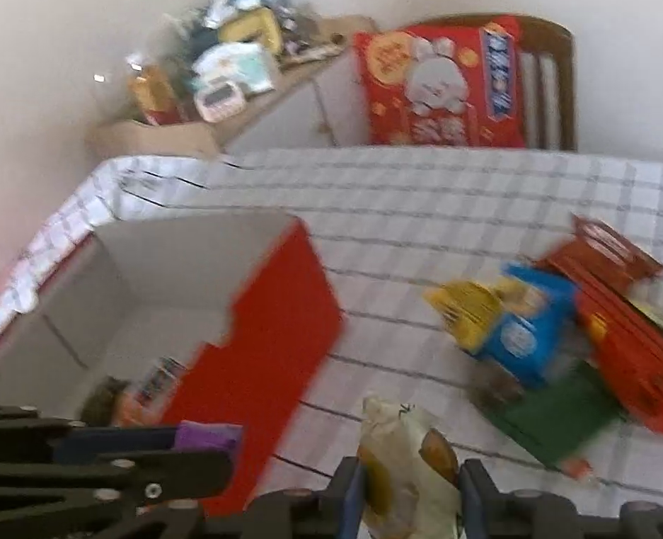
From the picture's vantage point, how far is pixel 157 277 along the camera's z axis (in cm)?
51.3

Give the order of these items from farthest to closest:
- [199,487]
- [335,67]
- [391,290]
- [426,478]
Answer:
1. [335,67]
2. [391,290]
3. [199,487]
4. [426,478]

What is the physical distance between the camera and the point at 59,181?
916 millimetres

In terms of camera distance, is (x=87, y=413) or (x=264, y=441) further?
(x=87, y=413)

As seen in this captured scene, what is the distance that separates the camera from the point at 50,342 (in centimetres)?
47.1

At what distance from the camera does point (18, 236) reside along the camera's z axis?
85.3cm

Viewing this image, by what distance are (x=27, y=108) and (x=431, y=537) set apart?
3.304 feet

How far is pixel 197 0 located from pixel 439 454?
1287mm

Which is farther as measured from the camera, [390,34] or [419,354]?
[390,34]

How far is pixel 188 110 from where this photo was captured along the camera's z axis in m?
0.926

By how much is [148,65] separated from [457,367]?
0.756 metres

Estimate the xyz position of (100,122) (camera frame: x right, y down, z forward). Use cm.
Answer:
(-46.5, -30.1, 95.6)

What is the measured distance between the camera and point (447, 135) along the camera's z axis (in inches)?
42.37

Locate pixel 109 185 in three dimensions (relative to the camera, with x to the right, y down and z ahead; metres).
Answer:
(-0.359, -0.143, 0.793)

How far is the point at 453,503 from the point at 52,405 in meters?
0.478

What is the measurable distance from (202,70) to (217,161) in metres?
0.294

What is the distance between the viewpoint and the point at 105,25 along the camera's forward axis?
3.103 ft

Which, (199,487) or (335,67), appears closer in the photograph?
(199,487)

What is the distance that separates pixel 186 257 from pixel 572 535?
1.445 ft

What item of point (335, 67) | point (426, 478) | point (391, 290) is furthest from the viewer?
point (335, 67)

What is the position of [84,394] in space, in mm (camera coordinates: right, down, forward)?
(-254, 116, 483)

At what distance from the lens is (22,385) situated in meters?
0.439

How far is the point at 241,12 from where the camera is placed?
1064mm
